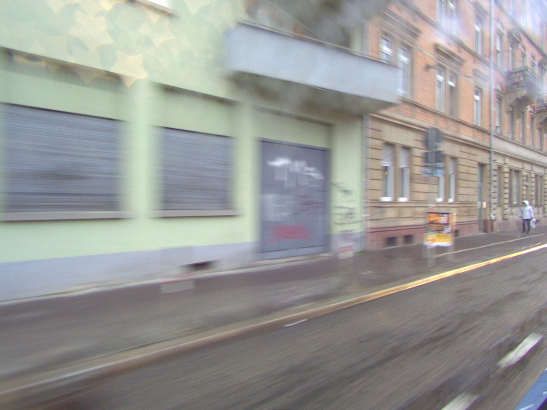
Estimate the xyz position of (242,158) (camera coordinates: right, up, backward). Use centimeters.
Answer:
(-68, 99, -749)

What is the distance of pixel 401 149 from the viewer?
11.9 m

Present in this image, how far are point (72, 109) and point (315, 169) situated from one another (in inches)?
224

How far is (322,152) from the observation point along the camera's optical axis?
9.30m

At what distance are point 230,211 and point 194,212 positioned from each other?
2.75ft

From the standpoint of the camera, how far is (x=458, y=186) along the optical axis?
14550mm

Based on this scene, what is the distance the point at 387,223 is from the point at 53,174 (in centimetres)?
912

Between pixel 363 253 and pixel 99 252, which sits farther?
pixel 363 253

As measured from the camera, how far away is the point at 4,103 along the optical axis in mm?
5155

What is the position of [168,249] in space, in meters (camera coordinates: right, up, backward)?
(-1.98, -0.81, -6.50)

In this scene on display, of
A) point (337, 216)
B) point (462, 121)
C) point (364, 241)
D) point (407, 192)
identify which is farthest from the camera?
point (462, 121)

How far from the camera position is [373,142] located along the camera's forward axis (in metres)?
10.5

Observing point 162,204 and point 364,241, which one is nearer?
point 162,204

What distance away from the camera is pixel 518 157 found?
19306 mm

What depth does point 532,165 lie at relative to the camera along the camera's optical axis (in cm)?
2113

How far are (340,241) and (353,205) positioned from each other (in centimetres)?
116

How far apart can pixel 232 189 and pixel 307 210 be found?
92.4 inches

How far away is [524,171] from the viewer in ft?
66.1

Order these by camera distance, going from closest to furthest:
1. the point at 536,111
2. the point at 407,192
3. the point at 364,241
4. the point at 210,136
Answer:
the point at 210,136 → the point at 364,241 → the point at 407,192 → the point at 536,111

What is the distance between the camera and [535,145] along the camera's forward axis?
20937 millimetres

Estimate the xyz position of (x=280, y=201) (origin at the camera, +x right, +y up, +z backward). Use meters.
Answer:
(0.19, 0.08, -8.42)

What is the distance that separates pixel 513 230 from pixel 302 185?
1424 centimetres

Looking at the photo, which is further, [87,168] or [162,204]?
[162,204]
